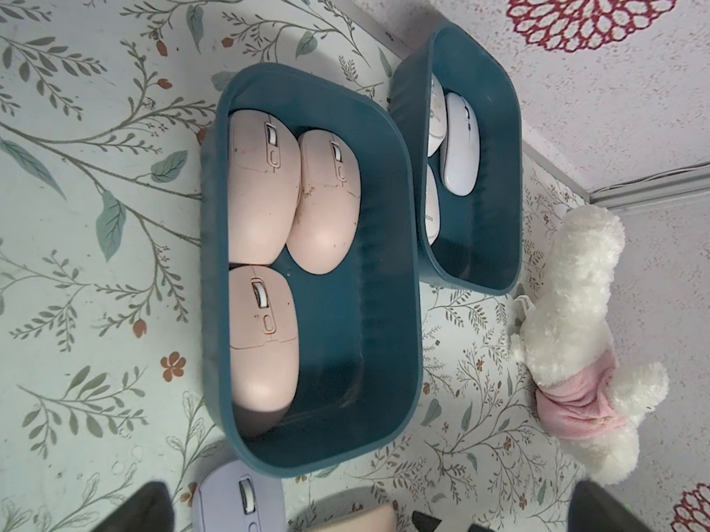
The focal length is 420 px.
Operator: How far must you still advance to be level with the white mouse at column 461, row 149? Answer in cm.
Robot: 42.1 cm
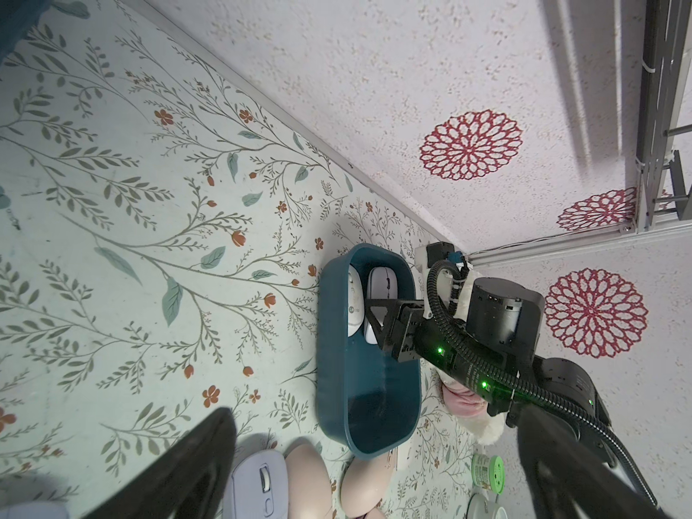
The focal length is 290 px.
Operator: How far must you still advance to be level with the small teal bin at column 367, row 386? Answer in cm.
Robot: 23.9 cm
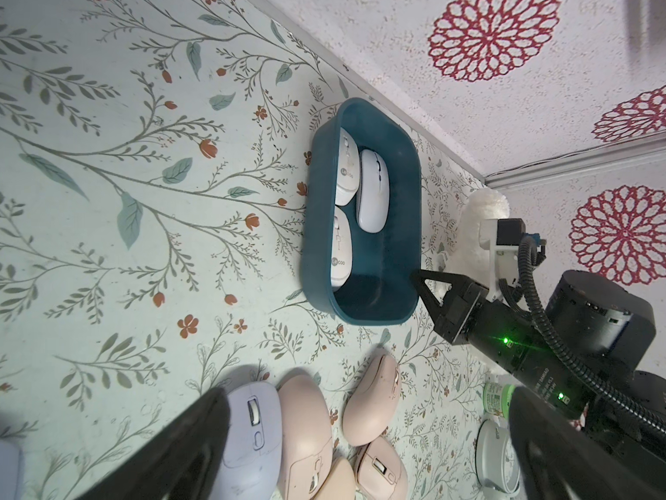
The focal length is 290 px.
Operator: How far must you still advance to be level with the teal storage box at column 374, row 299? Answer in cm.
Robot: 26.5 cm
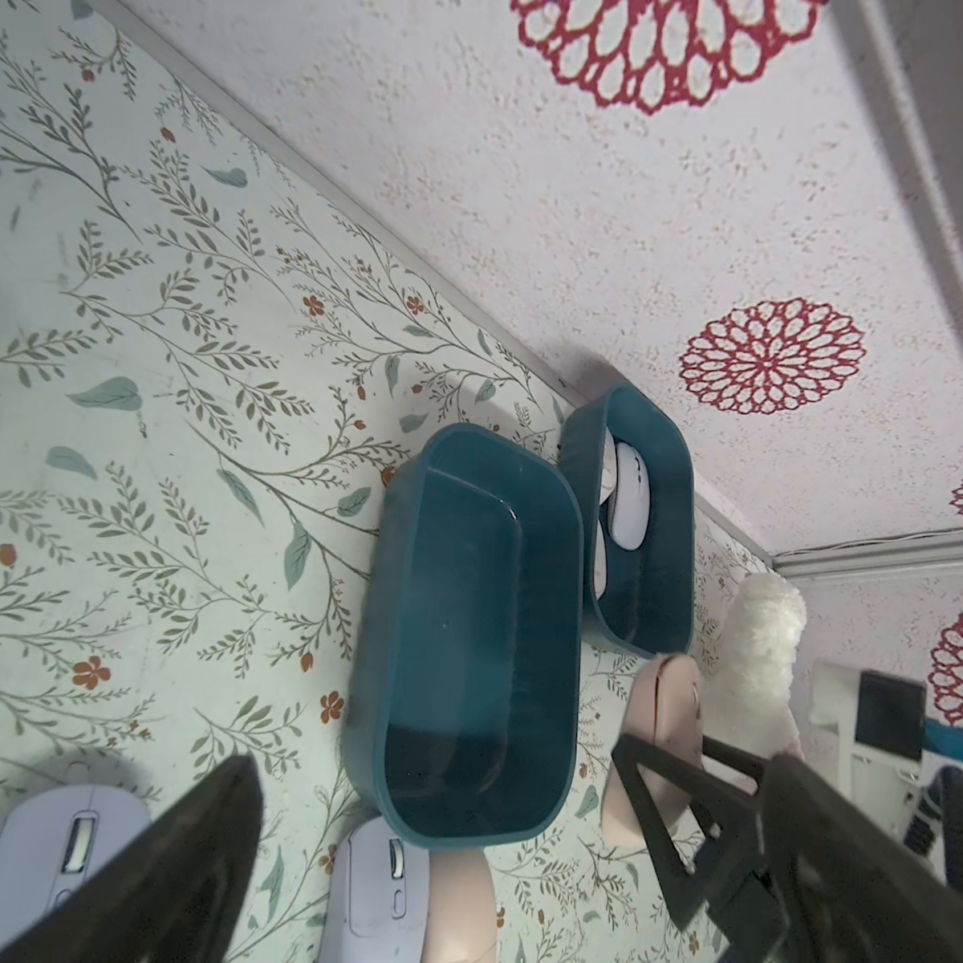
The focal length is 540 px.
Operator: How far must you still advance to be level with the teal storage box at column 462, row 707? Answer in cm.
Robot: 22.6 cm
